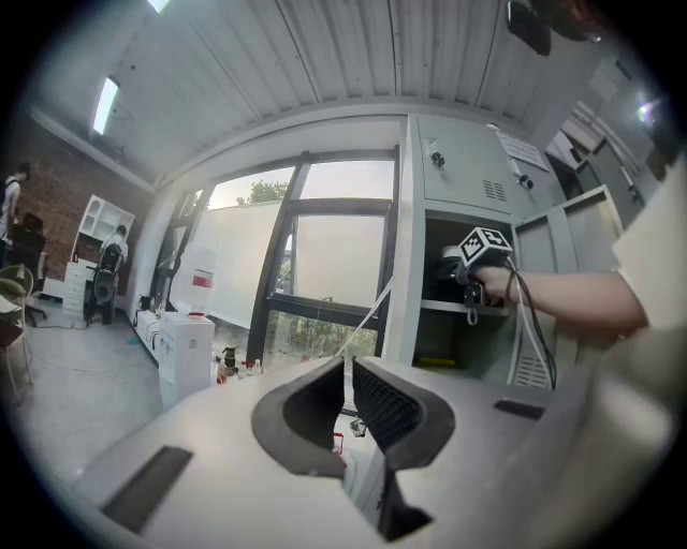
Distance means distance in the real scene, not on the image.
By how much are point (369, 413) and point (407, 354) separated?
24.1cm

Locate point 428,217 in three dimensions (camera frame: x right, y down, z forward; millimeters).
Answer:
(203, -143, 358)

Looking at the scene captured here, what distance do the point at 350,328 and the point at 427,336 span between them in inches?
23.02

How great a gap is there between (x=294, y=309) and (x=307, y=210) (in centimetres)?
83.8

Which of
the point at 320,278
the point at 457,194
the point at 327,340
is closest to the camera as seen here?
the point at 457,194

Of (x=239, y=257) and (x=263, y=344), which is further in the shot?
(x=239, y=257)

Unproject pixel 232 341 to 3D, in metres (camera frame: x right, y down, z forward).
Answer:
(-1.079, 0.632, 1.295)

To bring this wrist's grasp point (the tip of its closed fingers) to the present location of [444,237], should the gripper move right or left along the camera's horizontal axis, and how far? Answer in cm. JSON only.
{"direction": "right", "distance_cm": 28.9}

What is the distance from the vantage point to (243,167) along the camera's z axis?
1.71 meters

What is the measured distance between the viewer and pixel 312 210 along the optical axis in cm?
132.0

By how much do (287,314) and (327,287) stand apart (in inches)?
15.57

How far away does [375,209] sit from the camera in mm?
1186

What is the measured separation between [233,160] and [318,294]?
81.80 inches

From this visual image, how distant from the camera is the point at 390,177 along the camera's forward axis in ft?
4.13

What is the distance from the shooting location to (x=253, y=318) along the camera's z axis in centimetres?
110.8

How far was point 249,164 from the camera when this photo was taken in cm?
165.7

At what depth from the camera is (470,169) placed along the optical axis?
1.118ft

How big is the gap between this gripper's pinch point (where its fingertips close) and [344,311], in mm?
955

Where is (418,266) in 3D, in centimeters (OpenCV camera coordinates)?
(15.1, -1.9, 32.1)

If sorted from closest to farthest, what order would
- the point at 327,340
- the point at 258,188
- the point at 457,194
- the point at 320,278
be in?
the point at 457,194, the point at 327,340, the point at 320,278, the point at 258,188

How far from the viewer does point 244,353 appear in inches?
47.31

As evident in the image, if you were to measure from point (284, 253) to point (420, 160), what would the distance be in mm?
1201

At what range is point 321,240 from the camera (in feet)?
4.26

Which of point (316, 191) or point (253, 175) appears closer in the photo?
point (316, 191)

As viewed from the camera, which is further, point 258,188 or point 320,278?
point 258,188

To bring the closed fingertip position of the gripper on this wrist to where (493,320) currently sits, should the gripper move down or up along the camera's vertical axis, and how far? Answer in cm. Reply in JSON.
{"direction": "down", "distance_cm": 7.4}

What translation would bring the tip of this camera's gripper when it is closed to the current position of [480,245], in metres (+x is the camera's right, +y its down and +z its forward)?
(0.248, -0.112, 0.143)
